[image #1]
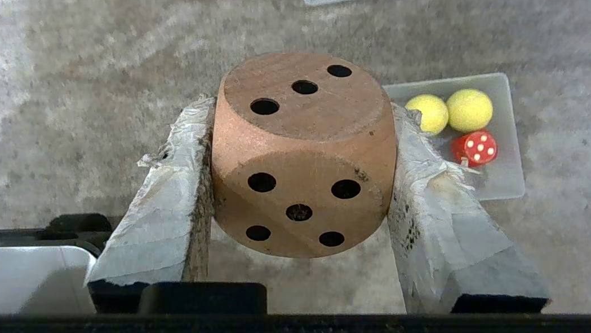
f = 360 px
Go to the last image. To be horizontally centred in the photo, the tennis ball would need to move left.
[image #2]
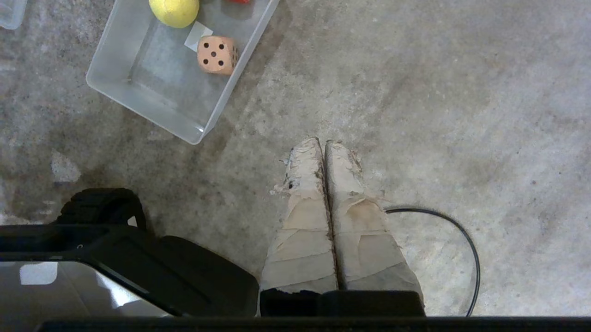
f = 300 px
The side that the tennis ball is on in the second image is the left.
